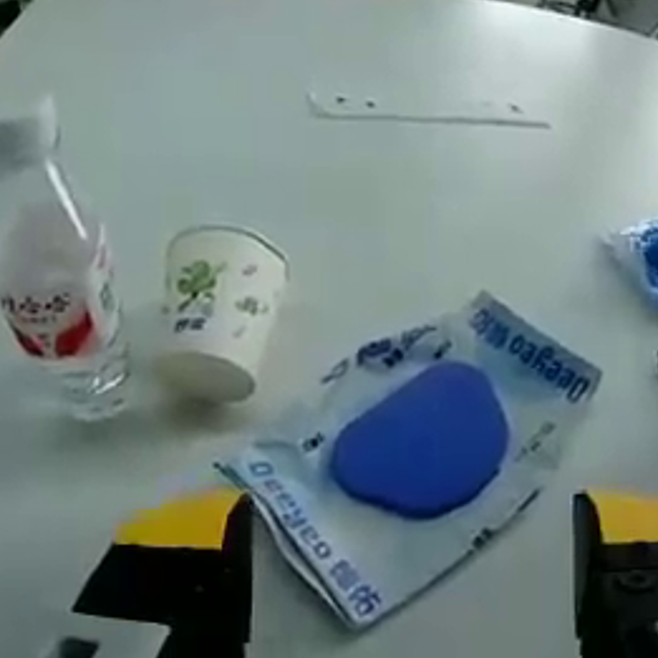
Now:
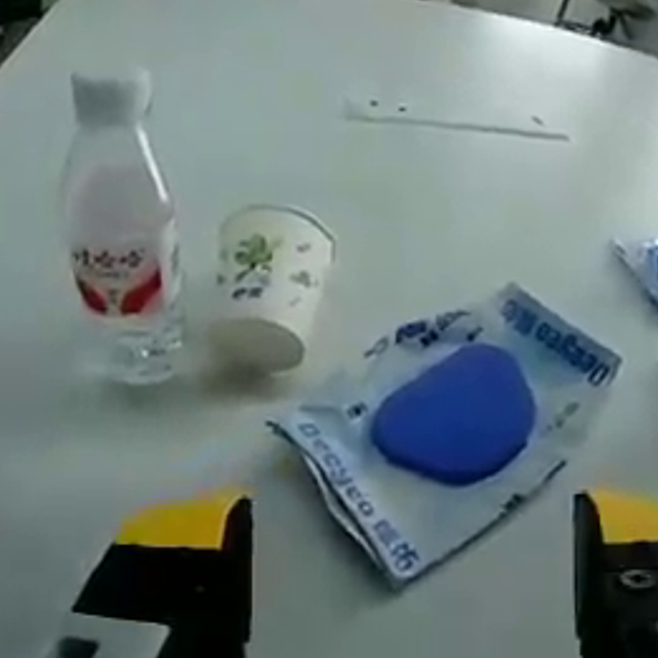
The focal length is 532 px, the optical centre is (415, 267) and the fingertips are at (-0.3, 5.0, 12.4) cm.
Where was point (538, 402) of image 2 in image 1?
[511, 423]
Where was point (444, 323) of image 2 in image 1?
[410, 341]
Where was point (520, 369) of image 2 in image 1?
[492, 387]
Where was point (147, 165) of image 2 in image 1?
[63, 203]
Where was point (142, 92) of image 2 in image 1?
[45, 127]
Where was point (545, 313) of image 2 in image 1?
[519, 325]
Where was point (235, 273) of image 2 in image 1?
[178, 303]
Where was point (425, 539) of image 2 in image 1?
[388, 580]
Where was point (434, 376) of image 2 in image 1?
[399, 400]
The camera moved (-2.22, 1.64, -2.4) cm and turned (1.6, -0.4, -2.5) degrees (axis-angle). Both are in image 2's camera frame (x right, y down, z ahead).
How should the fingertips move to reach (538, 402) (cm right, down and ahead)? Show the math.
Same point in image 1: (511, 423)
Lens distortion: small
Without the rotation = (511, 423) rotated by (-1.6, 0.4, 2.5) degrees = (508, 444)
Shift in y = 444 − 402 = 42 px
Pixels from centre = 444 − 267 = 177 px
Depth = (focal length × move down − pixels from centre × move ahead) ÷ shift = (532 × 1.64 − 177 × (-2.4)) ÷ 42 = (872.48 − (-424.8)) ÷ 42 = 1297.28 ÷ 42 = 30.9 cm
Right of the camera ≈ 7.5 cm
Down from the camera ≈ 8.2 cm
From the fingertips = (right, down, depth) − fingertips = (7.5, 8.2, 30.9) − (-0.3, 5.0, 12.4) = (7.8, 3.2, 18.5) cm
Between the fingers? no
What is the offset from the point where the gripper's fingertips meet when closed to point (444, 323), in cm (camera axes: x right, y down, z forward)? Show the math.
Same point in image 1: (410, 341)
Lens distortion: small
Without the rotation = (410, 341) rotated by (-1.6, 0.4, 2.5) degrees = (410, 356)
Shift in x = 410 − 444 = -34 px
Pixels from centre = 410 − 415 = -5 px
Depth = (focal length × move right − pixels from centre × move ahead) ÷ shift = (532 × (-2.22) − (-5) × (-2.4)) ÷ (-34) = (-1181.04 − 12) ÷ (-34) = -1193.04 ÷ (-34) = 35.1 cm
Right of the camera = (x − centre x) × depth ÷ focal length = (444 − 415) × 35.1 ÷ 532 = 1.9 cm
Down from the camera = (y − centre y) × depth ÷ focal length = (323 − 267) × 35.1 ÷ 532 = 3.7 cm
From the fingertips = (right, down, depth) − fingertips = (1.9, 3.7, 35.1) − (-0.3, 5.0, 12.4) = (2.2, -1.3, 22.7) cm
Between the fingers? no
